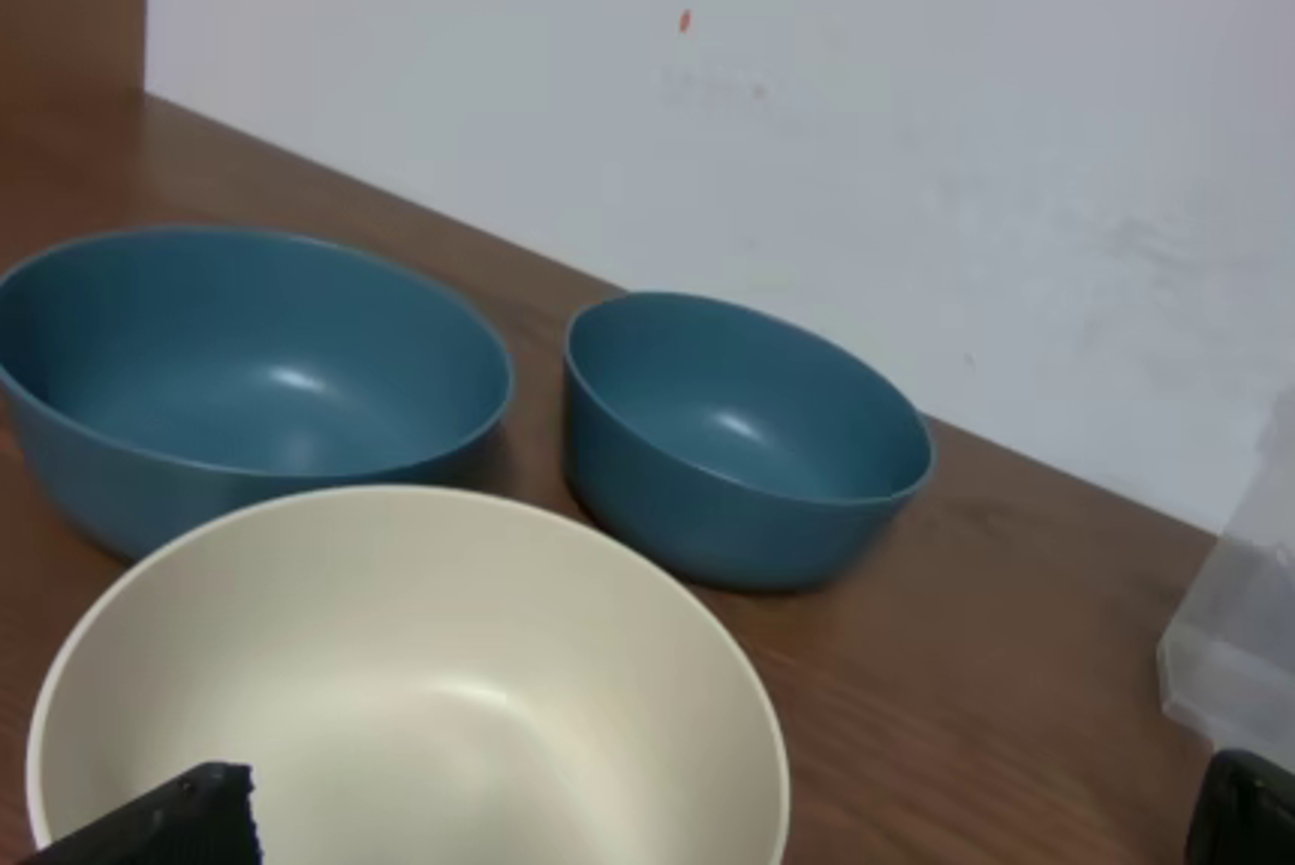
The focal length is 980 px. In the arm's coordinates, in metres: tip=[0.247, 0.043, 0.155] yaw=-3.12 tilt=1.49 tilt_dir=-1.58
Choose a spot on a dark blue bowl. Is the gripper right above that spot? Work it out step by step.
Dark blue bowl: pixel (239, 369)
Going straight down, the gripper lands: below the image
Offset right in the image ≈ -0.151 m
Offset up in the image ≈ 0.300 m
Image right, in the arm's axes = (cos(yaw), sin(yaw)) = (cos(-3.12), sin(-3.12)) = (-1.000, -0.022)
Image up, in the arm's axes = (-sin(yaw), cos(yaw)) = (0.022, -1.000)
Move = offset right × image right + offset up × image up = -0.151 × (-1.000, -0.022) + 0.300 × (0.022, -1.000) = (0.158, -0.297) m
Goal = tip + move = (0.247, 0.043) + (0.158, -0.297) = (0.405, -0.254) m
Distance to move = √(0.158² + (-0.297)²) = 0.336 m
Lined up (within 0.02 m)? 0.336 ≥ 0.02, so no
